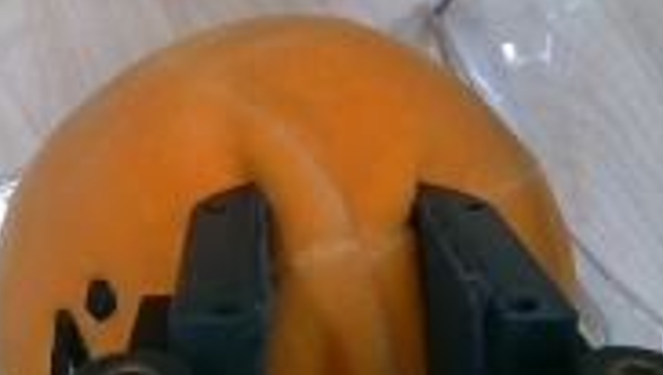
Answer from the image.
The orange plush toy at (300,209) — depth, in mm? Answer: 97mm
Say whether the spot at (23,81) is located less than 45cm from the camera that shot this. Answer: Yep
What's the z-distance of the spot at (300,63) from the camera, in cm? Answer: 12.6cm
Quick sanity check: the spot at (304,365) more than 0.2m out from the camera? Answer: Nope
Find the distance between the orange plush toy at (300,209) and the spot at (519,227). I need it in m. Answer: 0.046m
